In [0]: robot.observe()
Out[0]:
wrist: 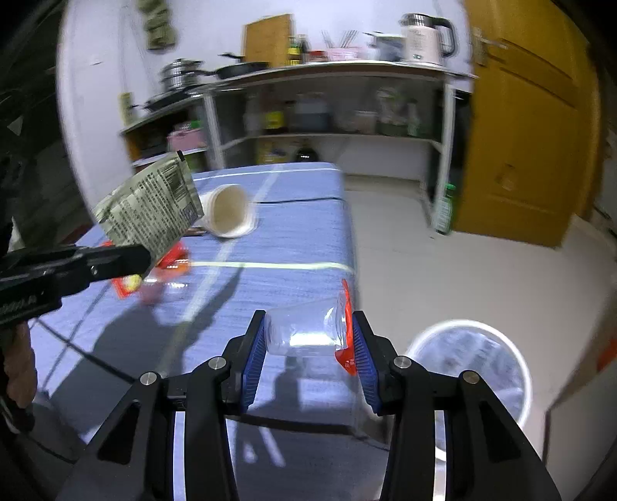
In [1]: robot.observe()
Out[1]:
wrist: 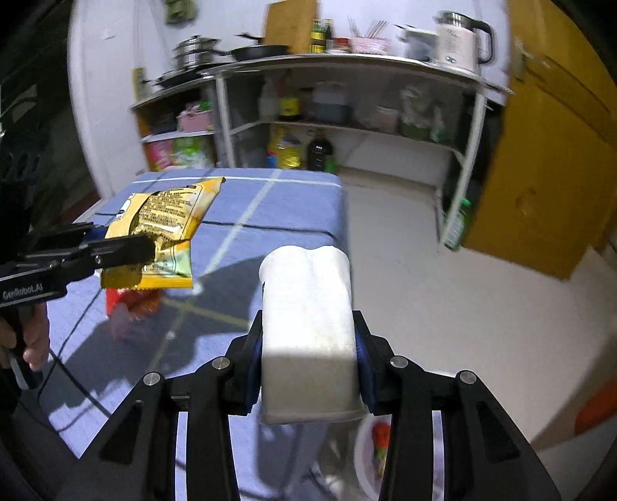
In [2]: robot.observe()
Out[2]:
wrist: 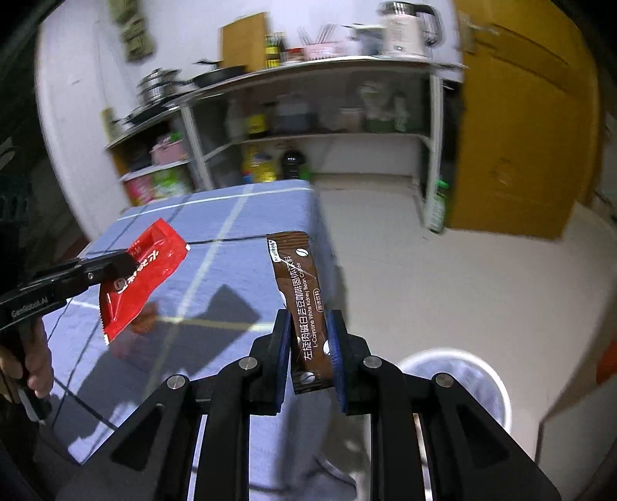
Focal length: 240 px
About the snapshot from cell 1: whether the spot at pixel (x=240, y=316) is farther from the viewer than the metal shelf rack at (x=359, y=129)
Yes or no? no
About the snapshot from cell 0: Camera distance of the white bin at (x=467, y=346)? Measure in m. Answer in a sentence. Its depth is about 0.333 m.
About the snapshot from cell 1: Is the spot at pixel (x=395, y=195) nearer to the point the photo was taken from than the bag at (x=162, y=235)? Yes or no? no
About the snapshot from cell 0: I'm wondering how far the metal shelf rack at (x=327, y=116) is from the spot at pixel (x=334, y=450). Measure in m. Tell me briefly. About 1.247 m apart.
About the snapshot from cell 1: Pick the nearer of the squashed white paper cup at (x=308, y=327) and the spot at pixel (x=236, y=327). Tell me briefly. Looks like the squashed white paper cup at (x=308, y=327).
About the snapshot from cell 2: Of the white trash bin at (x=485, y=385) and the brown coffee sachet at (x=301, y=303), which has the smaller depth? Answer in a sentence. The closer one is the brown coffee sachet.
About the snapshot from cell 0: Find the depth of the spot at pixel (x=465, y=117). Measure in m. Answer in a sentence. I'd estimate 0.719 m.
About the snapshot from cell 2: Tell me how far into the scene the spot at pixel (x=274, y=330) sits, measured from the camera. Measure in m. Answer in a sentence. I'd say 0.099 m.
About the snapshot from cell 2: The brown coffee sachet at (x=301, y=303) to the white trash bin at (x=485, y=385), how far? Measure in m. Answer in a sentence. They're about 0.390 m apart.
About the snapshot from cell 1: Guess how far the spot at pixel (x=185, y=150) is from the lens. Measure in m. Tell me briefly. About 1.110 m from the camera.
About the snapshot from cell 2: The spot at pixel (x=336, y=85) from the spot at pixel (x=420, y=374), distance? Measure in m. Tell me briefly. ~1.253 m
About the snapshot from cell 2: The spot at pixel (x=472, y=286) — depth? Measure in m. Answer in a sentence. The depth is 0.707 m.
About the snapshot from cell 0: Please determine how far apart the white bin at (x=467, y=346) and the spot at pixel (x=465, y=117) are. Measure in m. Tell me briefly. Straight line: 0.952 m.
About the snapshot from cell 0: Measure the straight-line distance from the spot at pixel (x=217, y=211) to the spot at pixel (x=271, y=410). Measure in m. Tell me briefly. Straight line: 0.231 m.
